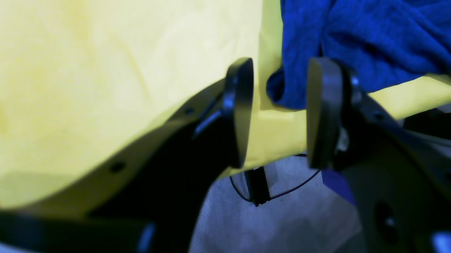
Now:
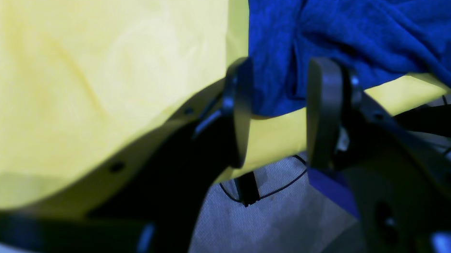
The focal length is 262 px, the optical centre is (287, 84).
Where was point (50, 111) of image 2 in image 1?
[107, 96]
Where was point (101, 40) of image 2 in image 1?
[152, 34]
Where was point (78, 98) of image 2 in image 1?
[130, 85]
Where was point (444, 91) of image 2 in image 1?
out of view
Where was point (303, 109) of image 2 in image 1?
hidden
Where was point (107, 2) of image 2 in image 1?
[158, 0]
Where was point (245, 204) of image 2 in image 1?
[256, 204]
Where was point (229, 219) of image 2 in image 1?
[239, 217]
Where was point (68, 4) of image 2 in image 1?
[126, 1]
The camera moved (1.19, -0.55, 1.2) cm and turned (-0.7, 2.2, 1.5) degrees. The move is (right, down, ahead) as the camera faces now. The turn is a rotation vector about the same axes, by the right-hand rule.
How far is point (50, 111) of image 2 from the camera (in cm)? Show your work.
In image 1: (107, 96)
Lens distortion: small
Without the rotation = (107, 96) rotated by (0.7, -2.2, -1.5) degrees = (92, 98)
Parallax in x = 92 - 50 = 42 px
Pixels from centre = 92 - 287 = -195 px
Depth = (focal length × move right - pixels from centre × move ahead) / parallax = (262 × 1.19 - (-195) × 1.2) / 42 = (311.78 - (-234)) / 42 = 545.78 / 42 = 13.0 cm
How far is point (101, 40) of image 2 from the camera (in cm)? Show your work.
In image 1: (152, 34)
Lens distortion: small
Without the rotation = (152, 34) rotated by (0.7, -2.2, -1.5) degrees = (137, 33)
Parallax in x = 137 - 101 = 36 px
Pixels from centre = 137 - 287 = -150 px
Depth = (focal length × move right - pixels from centre × move ahead) / parallax = (262 × 1.19 - (-150) × 1.2) / 36 = (311.78 - (-180)) / 36 = 491.78 / 36 = 13.7 cm
